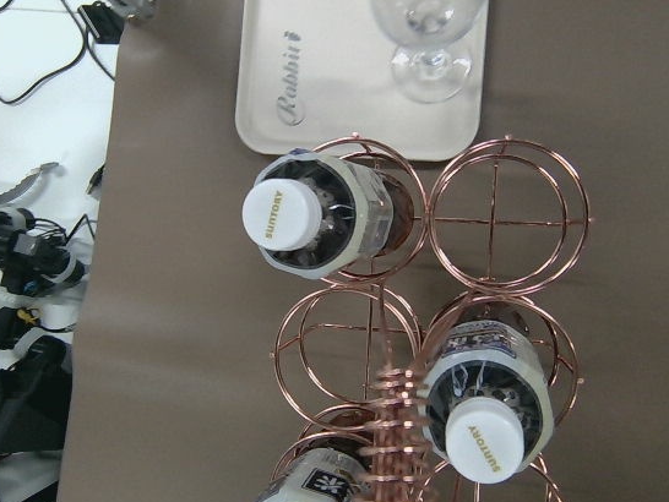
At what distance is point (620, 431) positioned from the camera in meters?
0.479

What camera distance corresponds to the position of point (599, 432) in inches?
18.98

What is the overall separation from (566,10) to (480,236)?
0.204 metres

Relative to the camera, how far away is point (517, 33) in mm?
489

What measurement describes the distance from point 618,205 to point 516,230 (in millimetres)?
85

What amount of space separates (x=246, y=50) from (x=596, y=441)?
465 mm

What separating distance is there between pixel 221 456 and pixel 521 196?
14.35 inches

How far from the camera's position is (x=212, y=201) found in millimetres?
539

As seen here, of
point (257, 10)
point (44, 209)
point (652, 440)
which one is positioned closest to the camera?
point (652, 440)

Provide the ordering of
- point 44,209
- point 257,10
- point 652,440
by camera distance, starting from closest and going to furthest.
point 652,440
point 257,10
point 44,209

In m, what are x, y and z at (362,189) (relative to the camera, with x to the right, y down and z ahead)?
(0.014, -0.032, 0.298)

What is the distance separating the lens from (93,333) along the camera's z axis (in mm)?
561

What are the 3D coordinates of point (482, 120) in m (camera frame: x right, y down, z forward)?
(0.128, -0.113, 0.496)

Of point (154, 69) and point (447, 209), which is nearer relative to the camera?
point (447, 209)

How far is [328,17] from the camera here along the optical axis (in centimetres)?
51.7

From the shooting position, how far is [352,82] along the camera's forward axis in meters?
0.512

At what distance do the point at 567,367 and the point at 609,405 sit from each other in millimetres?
46

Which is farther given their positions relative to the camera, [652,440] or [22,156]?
[22,156]

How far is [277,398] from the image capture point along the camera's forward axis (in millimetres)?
529

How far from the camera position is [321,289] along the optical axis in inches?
20.38

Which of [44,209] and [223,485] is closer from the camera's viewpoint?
[223,485]

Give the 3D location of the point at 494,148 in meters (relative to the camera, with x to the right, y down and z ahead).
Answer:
(0.138, -0.088, 0.492)

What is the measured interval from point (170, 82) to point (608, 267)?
42.9 cm
